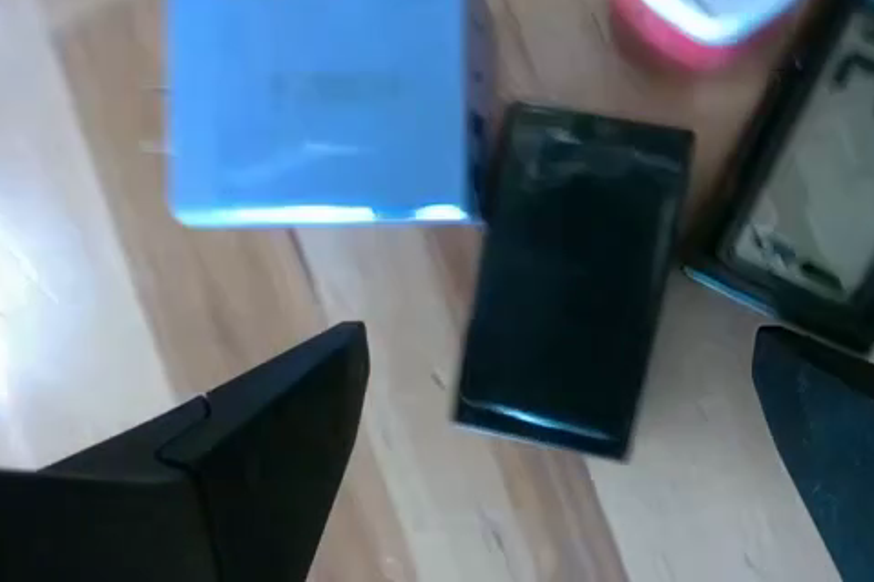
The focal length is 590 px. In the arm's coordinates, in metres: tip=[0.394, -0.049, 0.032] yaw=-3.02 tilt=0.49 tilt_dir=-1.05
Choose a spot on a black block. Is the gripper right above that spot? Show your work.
Black block: at (573, 276)
Going straight down, the gripper lands at: (561, 361)
Offset right in the image ≈ 0.003 m
Offset up in the image ≈ 0.016 m
Image right, in the arm's axes = (cos(yaw), sin(yaw)) = (cos(-3.02), sin(-3.02)) = (-0.993, -0.121)
Image up, in the arm's axes = (-sin(yaw), cos(yaw)) = (0.121, -0.993)
Move = offset right * image right + offset up * image up = 0.003 * (-0.993, -0.121) + 0.016 * (0.121, -0.993) = (-0.001, -0.016) m
Target = tip + move = (0.394, -0.049) + (-0.001, -0.016) = (0.393, -0.065) m
Length of the move = sqrt((-0.001)^2 + (-0.016)^2) = 0.016 m
Lined up (within 0.02 m)? 0.016 < 0.02, so yes
